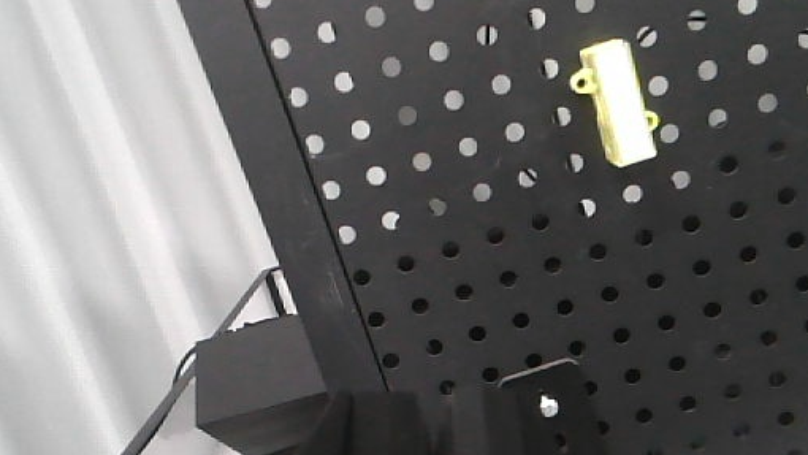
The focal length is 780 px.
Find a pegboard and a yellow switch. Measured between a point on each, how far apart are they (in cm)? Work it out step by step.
Pegboard: pixel (745, 289), depth ≈ 27.0 cm
Yellow switch: pixel (607, 78), depth ≈ 23.5 cm
Difference across the image ≈ 8.6 cm
Depth difference = 27.0 − 23.5 = 3.5 cm
Distance = √(difference across the image² + depth difference²) = √(8.6² + 3.5²) = 9.3 cm
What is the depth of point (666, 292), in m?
0.270
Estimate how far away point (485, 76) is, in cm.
24.7
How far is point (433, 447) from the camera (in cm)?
10.1
